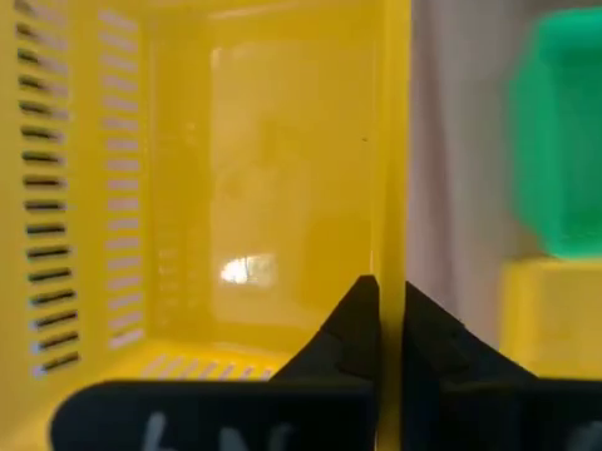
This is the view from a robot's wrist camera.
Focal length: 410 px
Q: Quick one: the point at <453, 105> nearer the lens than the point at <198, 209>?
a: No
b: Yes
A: a
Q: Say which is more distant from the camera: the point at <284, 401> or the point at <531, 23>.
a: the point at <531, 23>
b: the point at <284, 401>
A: a
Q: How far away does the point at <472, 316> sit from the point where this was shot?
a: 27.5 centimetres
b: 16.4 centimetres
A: a
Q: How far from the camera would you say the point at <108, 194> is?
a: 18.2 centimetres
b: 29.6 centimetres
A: a
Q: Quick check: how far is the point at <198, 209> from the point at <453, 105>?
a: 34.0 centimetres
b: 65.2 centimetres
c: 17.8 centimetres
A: c
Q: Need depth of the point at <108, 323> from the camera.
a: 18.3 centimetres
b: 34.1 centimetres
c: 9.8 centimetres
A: a
